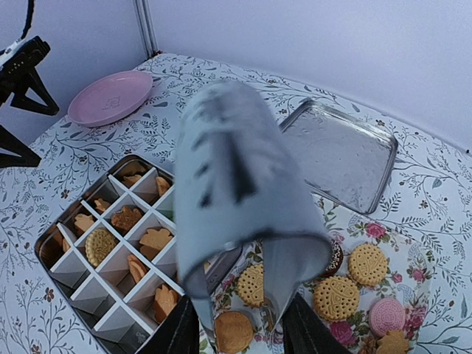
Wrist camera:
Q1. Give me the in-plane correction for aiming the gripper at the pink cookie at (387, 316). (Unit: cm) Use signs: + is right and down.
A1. 15.4, 12.9

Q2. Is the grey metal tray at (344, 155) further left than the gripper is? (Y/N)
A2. N

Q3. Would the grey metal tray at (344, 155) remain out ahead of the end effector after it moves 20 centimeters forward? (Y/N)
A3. Y

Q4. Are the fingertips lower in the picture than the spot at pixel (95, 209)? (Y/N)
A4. Y

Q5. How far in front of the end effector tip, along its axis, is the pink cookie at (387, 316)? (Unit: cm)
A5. 5.5

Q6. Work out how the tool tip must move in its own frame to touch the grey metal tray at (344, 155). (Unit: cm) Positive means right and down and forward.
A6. 16.3, 3.7, 27.1

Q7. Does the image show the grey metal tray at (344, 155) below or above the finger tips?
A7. above

